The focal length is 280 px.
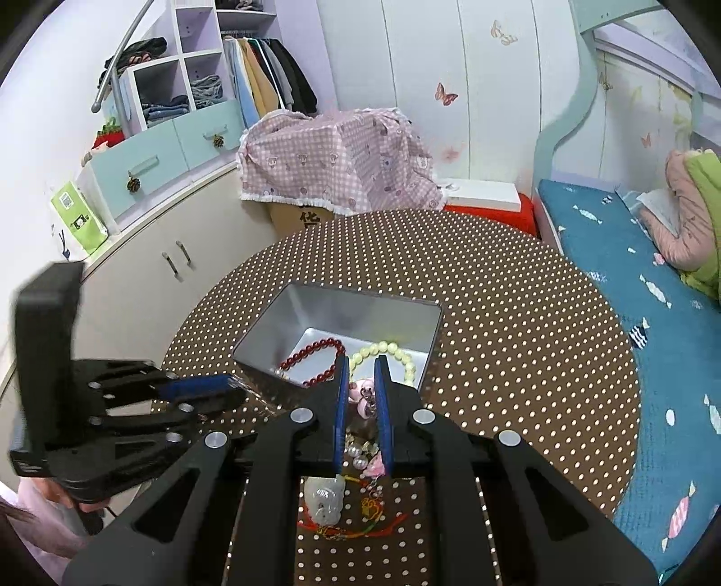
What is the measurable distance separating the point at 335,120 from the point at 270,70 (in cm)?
54.8

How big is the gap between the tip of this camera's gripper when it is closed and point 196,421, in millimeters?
108

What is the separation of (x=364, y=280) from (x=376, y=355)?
12.4cm

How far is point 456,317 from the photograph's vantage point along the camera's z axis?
0.28 meters

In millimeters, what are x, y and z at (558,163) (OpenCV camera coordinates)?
(1072, -707, 1101)

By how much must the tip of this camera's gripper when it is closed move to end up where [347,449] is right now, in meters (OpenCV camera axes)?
(-0.011, 0.082, 0.060)

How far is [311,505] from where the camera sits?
0.16 meters

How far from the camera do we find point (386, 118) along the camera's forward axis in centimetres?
108.9

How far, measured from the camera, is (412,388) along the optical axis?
0.10m

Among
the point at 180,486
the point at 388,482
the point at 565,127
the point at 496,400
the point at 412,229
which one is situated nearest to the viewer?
the point at 180,486

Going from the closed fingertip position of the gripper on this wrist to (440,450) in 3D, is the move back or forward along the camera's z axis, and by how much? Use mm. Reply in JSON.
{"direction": "back", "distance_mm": 65}

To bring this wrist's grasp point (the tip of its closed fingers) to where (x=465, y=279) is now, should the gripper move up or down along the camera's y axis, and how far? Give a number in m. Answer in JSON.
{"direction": "up", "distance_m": 0.054}

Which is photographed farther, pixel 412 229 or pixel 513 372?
pixel 412 229

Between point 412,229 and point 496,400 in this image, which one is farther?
point 412,229

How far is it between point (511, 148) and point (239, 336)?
1553mm

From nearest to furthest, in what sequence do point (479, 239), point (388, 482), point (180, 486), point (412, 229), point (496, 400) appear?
point (180, 486) → point (388, 482) → point (496, 400) → point (479, 239) → point (412, 229)

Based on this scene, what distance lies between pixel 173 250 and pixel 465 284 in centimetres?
93.4

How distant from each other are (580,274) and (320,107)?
5.164ft

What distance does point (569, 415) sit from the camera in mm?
170

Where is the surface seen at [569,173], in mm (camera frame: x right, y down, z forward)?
(1154, -662, 1102)

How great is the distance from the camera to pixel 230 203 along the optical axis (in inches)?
39.73

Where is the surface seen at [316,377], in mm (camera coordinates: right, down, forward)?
(-41, 78, 251)

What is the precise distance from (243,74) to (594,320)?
1.44m

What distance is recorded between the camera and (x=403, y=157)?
3.894 feet

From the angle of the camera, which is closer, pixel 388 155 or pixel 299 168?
pixel 299 168

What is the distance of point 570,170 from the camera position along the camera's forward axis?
109.1 centimetres

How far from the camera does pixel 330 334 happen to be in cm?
28.7
